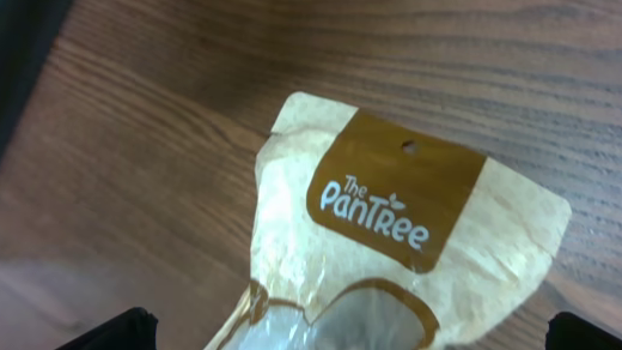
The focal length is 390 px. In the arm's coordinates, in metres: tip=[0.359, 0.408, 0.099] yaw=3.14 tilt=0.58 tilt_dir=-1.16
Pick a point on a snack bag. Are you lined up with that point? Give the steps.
Snack bag: pixel (406, 242)
Going straight down, the gripper lands at: (405, 286)
Gap right in the image: about 0.001 m
Gap up in the image: about 0.018 m
Image right, in the arm's axes = (cos(yaw), sin(yaw)) = (cos(3.14), sin(3.14)) = (-1.000, 0.002)
Image up, in the arm's axes = (-sin(yaw), cos(yaw)) = (-0.002, -1.000)
Move = gap right * image right + gap up * image up = 0.001 * (-1.000, 0.002) + 0.018 * (-0.002, -1.000) = (-0.001, -0.018) m
New position = tip + move = (0.359, 0.408) + (-0.001, -0.018) = (0.358, 0.390) m
Length of the move = sqrt((-0.001)^2 + (-0.018)^2) = 0.018 m
Lined up (within 0.02 m)? 0.018 < 0.02, so yes
